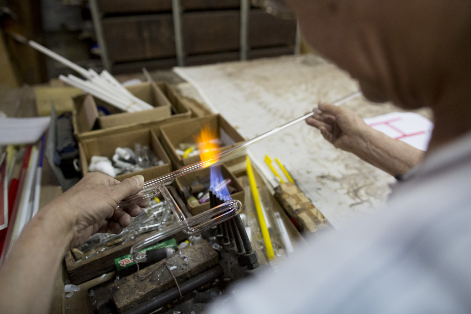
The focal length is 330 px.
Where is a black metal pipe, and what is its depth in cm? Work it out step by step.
Location: (243, 233)
Edges: (236, 215), (249, 250)
Apparent span = √((249 − 236)² + (250 − 215)²) = 37 px
True span ≈ 7.5 cm
Depth = focal length × true span / apparent span = 330 × 7.5 / 37 = 66.9 cm
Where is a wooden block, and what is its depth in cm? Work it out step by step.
Location: (300, 208)
Edges: (279, 185), (319, 229)
Apparent span = √((319 − 279)² + (229 − 185)²) = 59 px
True span ≈ 15.4 cm
Depth = focal length × true span / apparent span = 330 × 15.4 / 59 = 86.1 cm
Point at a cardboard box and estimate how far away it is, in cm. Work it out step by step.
Location: (138, 121)
Edges: (73, 123), (185, 105)
Apparent span = √((185 − 73)² + (123 − 105)²) = 113 px
True span ≈ 39.8 cm
Depth = focal length × true span / apparent span = 330 × 39.8 / 113 = 116.2 cm
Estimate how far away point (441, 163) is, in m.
0.41
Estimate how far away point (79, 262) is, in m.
0.72
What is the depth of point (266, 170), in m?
1.04
